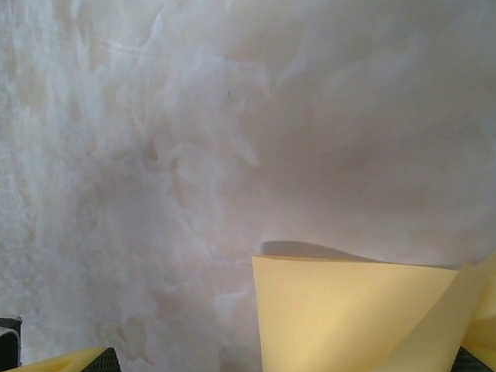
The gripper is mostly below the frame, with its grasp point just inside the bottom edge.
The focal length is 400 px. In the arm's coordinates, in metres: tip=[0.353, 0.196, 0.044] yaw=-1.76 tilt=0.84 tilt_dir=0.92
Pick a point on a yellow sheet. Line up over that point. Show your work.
Yellow sheet: at (362, 338)
Spot straight below the gripper: (360, 330)
Error right in the picture ≈ 0.001 m
Error up in the picture ≈ -0.003 m
Picture right, in the arm's axes = (cos(yaw), sin(yaw)) = (cos(-1.76), sin(-1.76)) = (-0.188, -0.982)
Picture up, in the arm's axes = (-sin(yaw), cos(yaw)) = (0.982, -0.188)
Move = error right * picture right + error up * picture up = 0.001 * (-0.188, -0.982) + (-0.003) * (0.982, -0.188) = (-0.003, 0.000) m
New position = tip + move = (0.353, 0.196) + (-0.003, 0.000) = (0.350, 0.196) m
Length of the move = sqrt((-0.003)^2 + 0.000^2) = 0.003 m
Lined up to begin with (within 0.02 m)? 0.003 < 0.02, so yes
